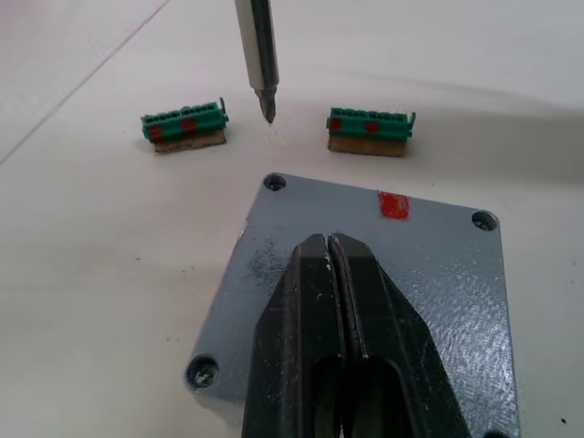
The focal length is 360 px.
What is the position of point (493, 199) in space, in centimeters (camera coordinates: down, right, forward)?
(-1.0, 10.6, 18.8)

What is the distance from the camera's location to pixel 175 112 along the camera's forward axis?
20.3 cm

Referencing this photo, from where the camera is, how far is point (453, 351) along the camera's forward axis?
0.085 m

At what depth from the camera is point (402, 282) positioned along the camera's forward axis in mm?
96

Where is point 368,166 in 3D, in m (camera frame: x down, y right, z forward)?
(-0.029, 0.042, 0.201)

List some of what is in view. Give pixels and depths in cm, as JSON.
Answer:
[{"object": "grey lid", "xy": [422, 276], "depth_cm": 9.8}]

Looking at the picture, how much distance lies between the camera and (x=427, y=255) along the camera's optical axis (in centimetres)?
10.1

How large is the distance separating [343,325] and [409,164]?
0.510 ft

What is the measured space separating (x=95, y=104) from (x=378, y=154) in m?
0.183

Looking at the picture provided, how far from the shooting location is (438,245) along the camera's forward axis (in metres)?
0.103

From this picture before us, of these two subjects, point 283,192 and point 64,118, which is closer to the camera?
point 283,192

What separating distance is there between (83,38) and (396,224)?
29.7 cm

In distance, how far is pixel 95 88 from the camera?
241mm

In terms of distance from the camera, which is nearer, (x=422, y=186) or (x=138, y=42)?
(x=422, y=186)

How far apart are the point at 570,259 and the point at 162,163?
0.699 ft

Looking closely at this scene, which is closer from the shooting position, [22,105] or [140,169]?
[140,169]

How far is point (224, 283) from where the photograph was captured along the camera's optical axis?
96mm

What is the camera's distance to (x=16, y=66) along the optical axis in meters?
0.255
